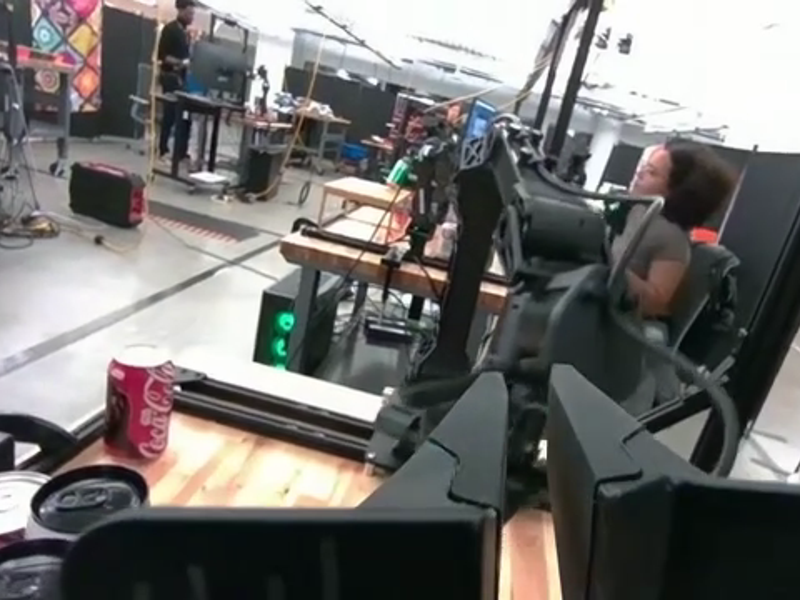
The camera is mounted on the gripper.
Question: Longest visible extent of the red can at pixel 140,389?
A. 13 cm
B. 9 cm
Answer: A

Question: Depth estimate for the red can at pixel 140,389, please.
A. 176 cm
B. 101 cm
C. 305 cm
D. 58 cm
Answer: D

